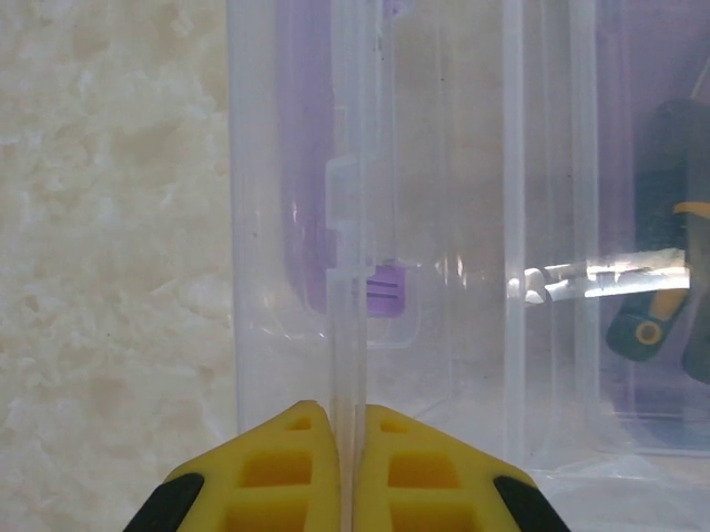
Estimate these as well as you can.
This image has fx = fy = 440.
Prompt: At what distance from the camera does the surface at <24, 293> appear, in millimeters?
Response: 322 mm

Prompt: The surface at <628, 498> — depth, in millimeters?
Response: 251 mm

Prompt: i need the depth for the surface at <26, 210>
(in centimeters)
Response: 32.0 cm

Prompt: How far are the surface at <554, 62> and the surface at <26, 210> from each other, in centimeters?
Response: 37.3 cm

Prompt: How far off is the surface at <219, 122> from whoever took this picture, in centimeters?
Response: 29.1 cm

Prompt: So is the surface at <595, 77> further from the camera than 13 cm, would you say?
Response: yes

